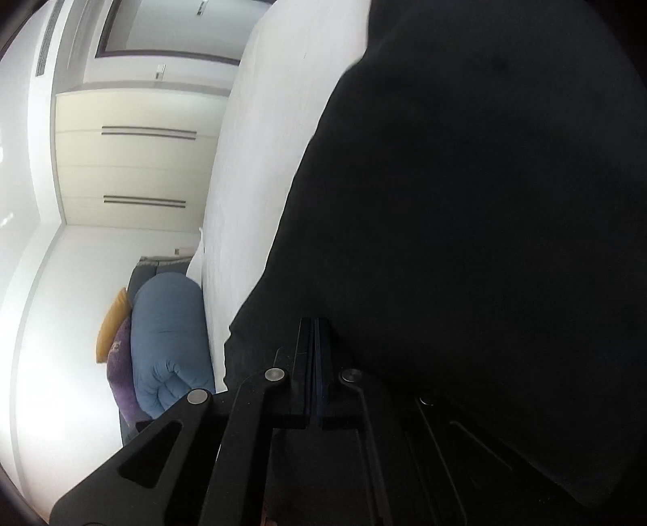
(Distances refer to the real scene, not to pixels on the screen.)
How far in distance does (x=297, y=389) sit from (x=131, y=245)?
282.9cm

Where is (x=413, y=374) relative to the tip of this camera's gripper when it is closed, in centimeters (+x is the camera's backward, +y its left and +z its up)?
(4.6, -3.5, -0.6)

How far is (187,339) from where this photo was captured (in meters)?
0.86

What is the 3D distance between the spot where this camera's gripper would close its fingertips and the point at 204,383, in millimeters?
866

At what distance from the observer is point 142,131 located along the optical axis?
1.60m

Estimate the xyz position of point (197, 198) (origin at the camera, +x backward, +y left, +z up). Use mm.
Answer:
(-2323, 1276, 690)

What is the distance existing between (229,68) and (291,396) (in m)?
2.86

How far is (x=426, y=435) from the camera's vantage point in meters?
0.06

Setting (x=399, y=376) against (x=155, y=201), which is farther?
(x=155, y=201)

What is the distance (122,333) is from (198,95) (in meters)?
1.96

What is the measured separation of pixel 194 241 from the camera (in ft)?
8.21

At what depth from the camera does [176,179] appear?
2090 mm

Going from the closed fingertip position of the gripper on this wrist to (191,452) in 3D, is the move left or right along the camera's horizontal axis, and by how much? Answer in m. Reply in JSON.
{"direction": "left", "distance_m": 0.035}

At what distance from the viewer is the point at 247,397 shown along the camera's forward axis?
2.72 inches

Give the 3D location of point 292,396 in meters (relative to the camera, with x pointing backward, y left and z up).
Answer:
(-0.076, 0.009, -0.045)

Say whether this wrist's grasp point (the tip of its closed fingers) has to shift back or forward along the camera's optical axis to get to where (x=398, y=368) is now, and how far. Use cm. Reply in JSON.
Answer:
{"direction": "back", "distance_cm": 4.1}

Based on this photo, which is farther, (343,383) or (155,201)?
(155,201)

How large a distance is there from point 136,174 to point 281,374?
2685 mm

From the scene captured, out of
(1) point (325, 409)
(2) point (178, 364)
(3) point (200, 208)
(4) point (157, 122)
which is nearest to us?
(1) point (325, 409)

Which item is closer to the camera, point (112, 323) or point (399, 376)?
point (399, 376)

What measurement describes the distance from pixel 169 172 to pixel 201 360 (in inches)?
79.06

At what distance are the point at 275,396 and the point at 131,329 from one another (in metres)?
1.27

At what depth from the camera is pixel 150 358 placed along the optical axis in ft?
2.48

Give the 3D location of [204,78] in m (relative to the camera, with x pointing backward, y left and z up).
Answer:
(-1.798, 1.165, 1.880)

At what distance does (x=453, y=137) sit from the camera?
0.246ft

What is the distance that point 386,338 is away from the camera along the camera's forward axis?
95mm

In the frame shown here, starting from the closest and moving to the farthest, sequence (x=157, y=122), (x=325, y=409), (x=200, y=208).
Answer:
(x=325, y=409)
(x=157, y=122)
(x=200, y=208)
